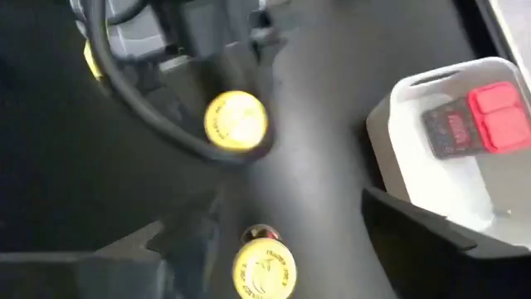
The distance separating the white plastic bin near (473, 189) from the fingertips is 34.2 centimeters.
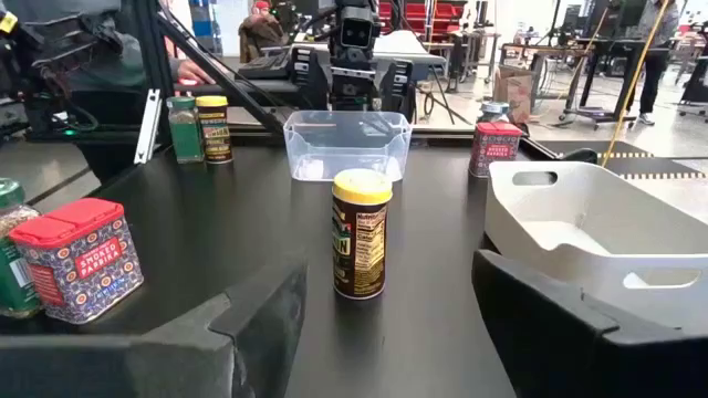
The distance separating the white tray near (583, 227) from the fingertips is 43.6 centimeters.
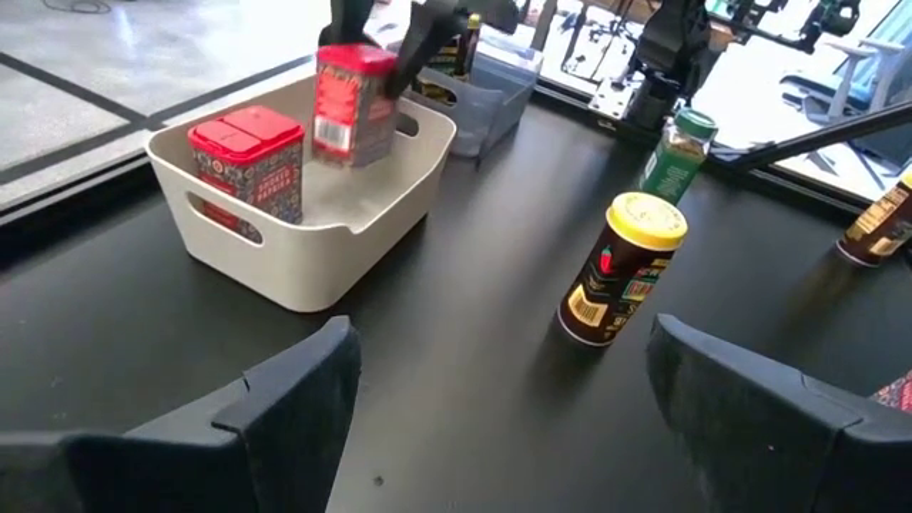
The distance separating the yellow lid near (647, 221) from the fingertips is 21.0 centimeters.
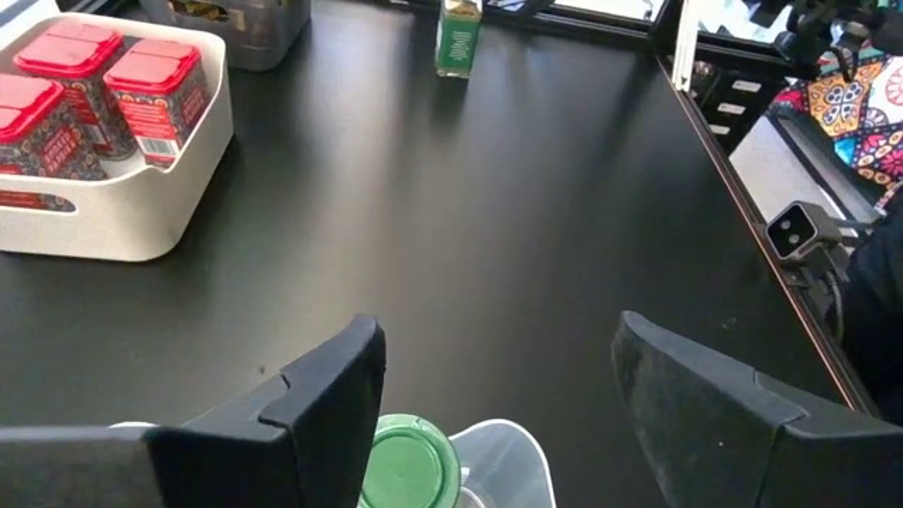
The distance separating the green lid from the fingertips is 8.1 centimeters.
